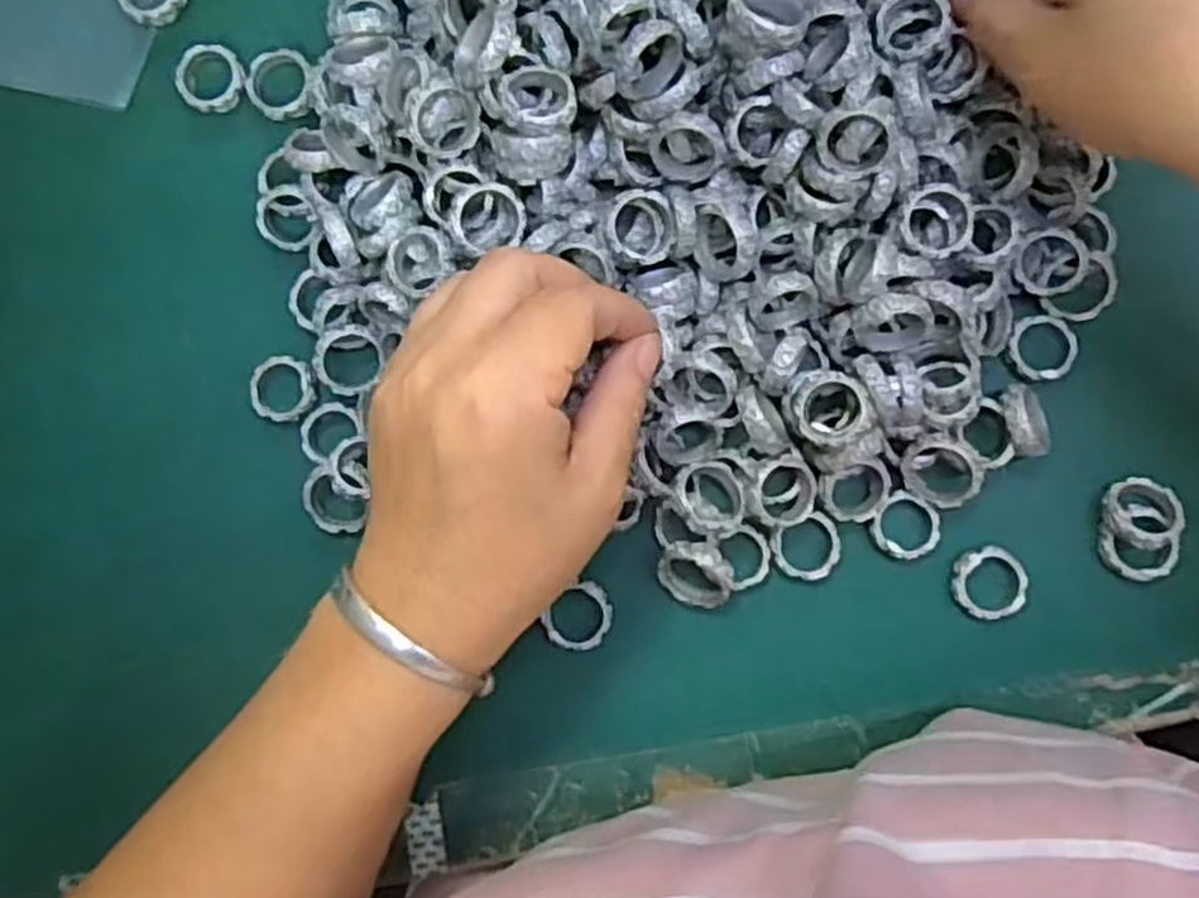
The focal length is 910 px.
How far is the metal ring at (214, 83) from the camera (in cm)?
34.1
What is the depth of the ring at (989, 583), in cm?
31.4
